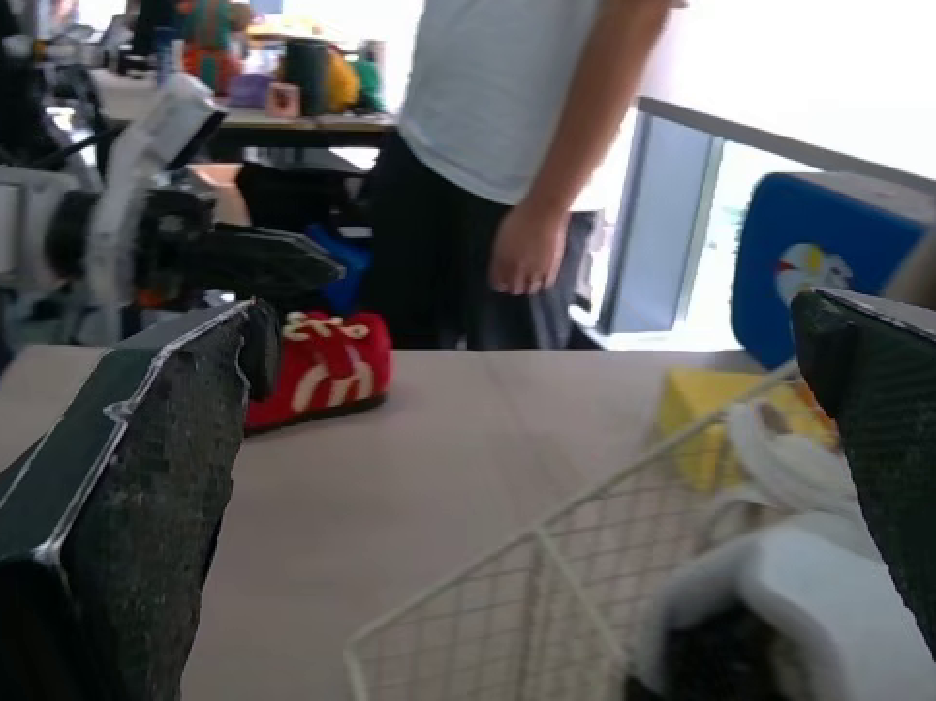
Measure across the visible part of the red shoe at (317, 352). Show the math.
Actual size ~ 8.1 cm
Edges: (317, 312), (317, 419)
Size in pixels = 419 - 312 = 107 px
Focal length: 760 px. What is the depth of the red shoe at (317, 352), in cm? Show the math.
Depth = focal length * actual size / size in pixels = 760 * 8.1 / 107 = 57.5 cm
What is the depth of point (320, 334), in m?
0.573
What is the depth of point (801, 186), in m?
0.689
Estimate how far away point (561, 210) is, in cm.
90.9
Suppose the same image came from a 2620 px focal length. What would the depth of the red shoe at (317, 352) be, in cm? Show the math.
Depth = focal length * actual size / size in pixels = 2620 * 8.1 / 107 = 198.3 cm
